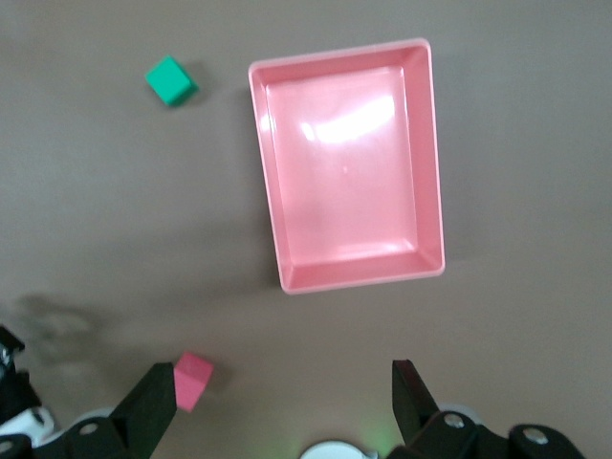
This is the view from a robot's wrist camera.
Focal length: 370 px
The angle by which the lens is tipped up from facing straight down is 11 degrees.
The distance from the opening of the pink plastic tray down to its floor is 0.095 m.
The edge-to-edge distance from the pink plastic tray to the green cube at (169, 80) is 0.090 m.
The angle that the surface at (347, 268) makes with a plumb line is 4 degrees.
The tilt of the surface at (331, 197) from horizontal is 1 degree.
